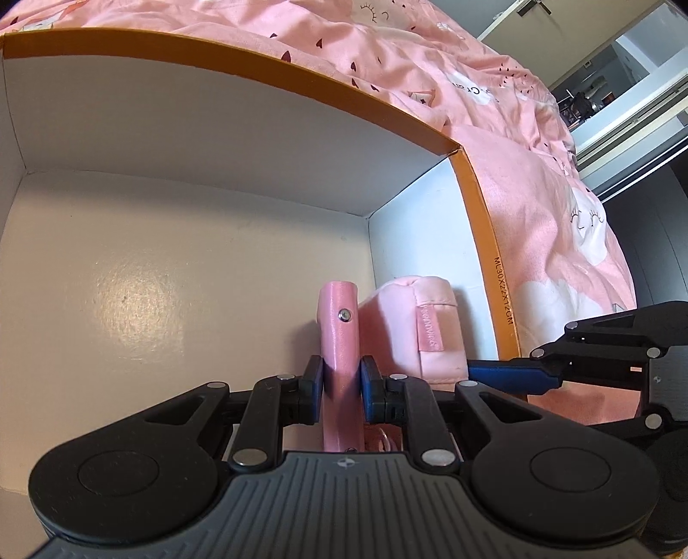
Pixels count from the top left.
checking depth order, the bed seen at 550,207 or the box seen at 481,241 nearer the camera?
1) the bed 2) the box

2

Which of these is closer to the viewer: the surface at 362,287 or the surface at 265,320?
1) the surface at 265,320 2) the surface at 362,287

1

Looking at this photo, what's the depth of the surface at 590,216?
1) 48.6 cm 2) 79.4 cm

1

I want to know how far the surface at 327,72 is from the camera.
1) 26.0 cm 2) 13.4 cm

1

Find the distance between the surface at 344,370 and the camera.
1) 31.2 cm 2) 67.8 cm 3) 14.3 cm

3

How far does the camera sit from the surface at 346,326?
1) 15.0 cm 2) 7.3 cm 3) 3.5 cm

1

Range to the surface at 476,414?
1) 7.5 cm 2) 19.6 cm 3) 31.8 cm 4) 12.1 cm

1

